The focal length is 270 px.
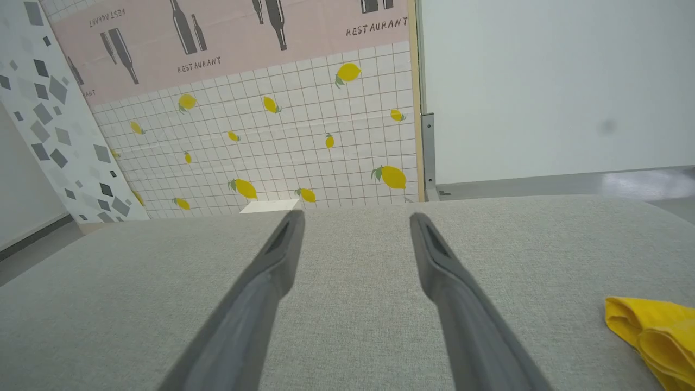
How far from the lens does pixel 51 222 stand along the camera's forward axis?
5.482 feet

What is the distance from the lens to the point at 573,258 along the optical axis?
268mm

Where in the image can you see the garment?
(654, 339)

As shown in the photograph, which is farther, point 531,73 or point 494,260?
point 531,73

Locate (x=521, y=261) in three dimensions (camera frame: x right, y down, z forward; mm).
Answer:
(180, 70, 275)

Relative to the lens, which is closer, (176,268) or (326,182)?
(176,268)

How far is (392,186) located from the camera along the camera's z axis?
966 mm

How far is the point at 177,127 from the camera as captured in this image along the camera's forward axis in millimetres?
1016

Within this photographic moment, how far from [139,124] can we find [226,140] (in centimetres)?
37.8

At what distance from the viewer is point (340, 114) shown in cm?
88.6

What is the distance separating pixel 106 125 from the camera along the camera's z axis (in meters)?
1.072

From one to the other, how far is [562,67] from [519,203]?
0.777 m

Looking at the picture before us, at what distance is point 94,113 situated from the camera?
3.463 feet

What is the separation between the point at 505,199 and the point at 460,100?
0.661 meters

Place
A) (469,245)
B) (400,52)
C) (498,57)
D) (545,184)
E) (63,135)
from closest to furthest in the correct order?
1. (469,245)
2. (400,52)
3. (498,57)
4. (545,184)
5. (63,135)

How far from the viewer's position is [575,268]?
25.6cm

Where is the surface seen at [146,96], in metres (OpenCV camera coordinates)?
(-0.751, -0.365, 0.979)

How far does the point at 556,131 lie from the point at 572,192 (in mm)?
269
